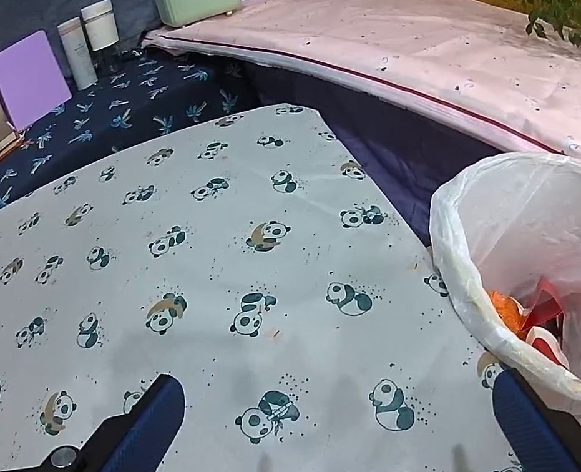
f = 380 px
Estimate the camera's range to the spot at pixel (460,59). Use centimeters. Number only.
48.0
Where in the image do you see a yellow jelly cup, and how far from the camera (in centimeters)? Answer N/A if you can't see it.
N/A
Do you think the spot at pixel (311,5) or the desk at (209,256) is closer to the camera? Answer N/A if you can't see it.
desk at (209,256)
